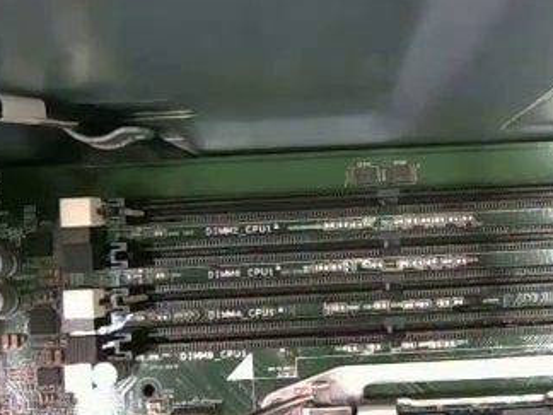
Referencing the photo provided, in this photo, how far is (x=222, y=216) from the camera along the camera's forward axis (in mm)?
170

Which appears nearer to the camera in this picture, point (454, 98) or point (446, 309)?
point (454, 98)

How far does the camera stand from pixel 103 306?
0.158m

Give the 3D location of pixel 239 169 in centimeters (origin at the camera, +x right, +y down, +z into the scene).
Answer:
(-0.9, -0.9, 17.1)

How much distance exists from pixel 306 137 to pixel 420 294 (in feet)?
0.156

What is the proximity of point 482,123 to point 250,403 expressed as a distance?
8.8 centimetres

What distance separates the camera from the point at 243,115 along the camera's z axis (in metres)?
0.144

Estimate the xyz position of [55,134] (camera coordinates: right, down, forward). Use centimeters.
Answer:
(-4.7, -1.6, 15.2)

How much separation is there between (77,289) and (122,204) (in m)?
0.022

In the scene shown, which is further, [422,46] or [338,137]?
[338,137]

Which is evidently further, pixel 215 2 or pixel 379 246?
pixel 379 246

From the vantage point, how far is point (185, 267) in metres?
0.169

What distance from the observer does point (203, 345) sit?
0.553ft

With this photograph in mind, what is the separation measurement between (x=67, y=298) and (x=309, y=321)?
0.056 metres

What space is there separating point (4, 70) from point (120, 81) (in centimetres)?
1.8

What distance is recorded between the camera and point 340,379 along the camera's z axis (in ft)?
0.538

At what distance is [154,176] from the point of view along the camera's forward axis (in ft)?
0.566

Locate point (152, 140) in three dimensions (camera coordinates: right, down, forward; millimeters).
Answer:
(-29, -15, 163)

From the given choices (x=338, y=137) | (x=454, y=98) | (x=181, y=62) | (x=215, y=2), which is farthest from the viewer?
(x=338, y=137)

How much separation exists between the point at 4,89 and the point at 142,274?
59mm

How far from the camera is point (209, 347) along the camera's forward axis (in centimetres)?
16.8

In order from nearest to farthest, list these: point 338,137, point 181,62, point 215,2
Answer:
point 215,2, point 181,62, point 338,137

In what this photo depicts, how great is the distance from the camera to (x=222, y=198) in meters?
0.170
